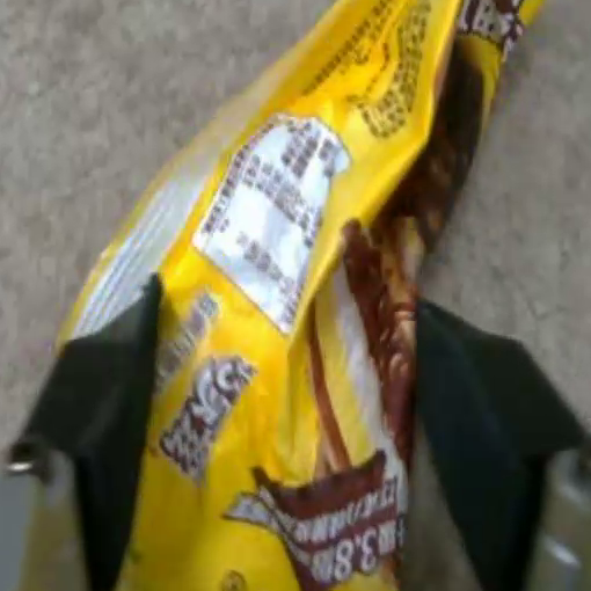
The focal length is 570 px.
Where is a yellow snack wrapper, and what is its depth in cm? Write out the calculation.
Location: (285, 231)
Opposite edges: (97, 264), (412, 341)
Size in pixels = sqrt((412 - 97)**2 + (341 - 264)**2) = 324 px
Actual size ~ 6.9 cm
Distance from the camera = focal length * actual size / size in pixels = 570 * 6.9 / 324 = 12.1 cm
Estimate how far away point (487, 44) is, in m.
0.133
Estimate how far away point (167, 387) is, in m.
0.111
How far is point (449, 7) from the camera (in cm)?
11.8
